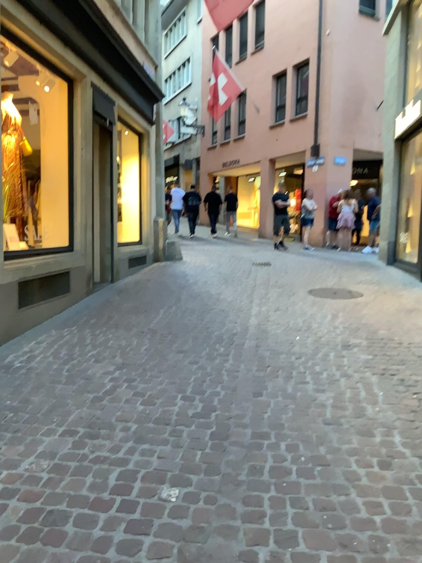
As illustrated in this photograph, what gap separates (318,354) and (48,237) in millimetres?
2978

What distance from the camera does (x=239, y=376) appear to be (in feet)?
10.7

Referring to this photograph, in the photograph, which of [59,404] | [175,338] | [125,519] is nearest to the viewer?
[125,519]

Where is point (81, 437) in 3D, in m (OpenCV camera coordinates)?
(-0.66, 0.83, 2.38)

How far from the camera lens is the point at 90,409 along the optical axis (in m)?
2.70

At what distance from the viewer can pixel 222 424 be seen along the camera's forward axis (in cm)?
257

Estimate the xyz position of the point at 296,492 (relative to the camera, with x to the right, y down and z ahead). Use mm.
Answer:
(364, 912, 1967)

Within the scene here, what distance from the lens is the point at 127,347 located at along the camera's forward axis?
3812 millimetres

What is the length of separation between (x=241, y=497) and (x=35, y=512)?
822 mm

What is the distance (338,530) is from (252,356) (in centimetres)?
195

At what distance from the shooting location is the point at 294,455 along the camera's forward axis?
2.25m

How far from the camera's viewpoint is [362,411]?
270 cm

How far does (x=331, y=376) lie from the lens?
127 inches

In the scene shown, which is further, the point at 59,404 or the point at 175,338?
the point at 175,338

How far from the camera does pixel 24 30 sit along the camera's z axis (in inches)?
157

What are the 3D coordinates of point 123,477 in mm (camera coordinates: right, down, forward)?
(-383, 888, 2062)

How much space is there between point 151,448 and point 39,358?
156 centimetres

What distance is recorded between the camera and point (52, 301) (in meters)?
4.75

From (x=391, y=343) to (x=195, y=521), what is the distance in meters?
2.66

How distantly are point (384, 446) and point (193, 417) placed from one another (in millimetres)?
1011

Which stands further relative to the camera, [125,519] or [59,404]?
[59,404]

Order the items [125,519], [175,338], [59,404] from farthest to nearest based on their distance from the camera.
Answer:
[175,338], [59,404], [125,519]
